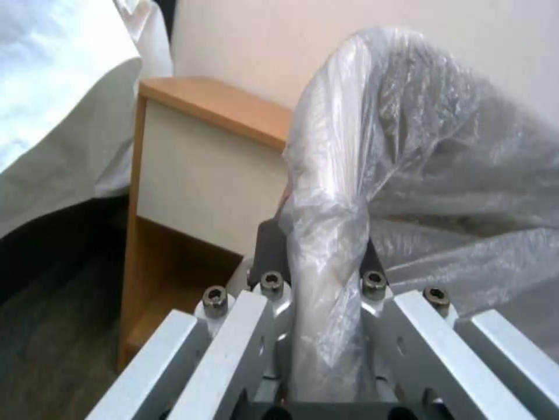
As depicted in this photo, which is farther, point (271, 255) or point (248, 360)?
point (271, 255)

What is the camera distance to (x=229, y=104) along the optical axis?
49.8 cm

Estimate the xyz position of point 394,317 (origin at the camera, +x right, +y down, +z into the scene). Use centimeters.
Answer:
(3.4, 2.4, 8.5)

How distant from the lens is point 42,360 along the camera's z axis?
519mm

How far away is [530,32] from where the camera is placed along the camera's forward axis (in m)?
0.649

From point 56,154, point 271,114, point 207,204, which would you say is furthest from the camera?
point 271,114

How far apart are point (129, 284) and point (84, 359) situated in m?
0.167

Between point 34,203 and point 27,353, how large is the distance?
37.9 cm

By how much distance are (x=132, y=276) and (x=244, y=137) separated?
0.934 ft

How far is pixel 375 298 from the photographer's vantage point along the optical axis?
9.7 centimetres

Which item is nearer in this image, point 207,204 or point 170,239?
point 207,204

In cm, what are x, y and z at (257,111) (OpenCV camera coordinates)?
(-4.2, -13.9, 52.8)

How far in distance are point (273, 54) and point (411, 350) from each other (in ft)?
2.318

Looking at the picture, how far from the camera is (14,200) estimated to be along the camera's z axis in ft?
0.866

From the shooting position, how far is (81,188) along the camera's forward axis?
1.067ft

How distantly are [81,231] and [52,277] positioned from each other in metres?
0.258

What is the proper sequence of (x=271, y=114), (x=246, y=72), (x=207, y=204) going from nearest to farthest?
(x=207, y=204) → (x=271, y=114) → (x=246, y=72)

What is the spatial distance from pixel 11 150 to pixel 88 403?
0.474m

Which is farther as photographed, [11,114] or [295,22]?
[295,22]

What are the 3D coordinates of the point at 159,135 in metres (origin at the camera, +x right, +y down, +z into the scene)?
(-0.182, -0.085, 0.426)

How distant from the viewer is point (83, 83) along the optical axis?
0.171 metres

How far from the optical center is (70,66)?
16.6 cm

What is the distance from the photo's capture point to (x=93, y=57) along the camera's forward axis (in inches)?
6.64
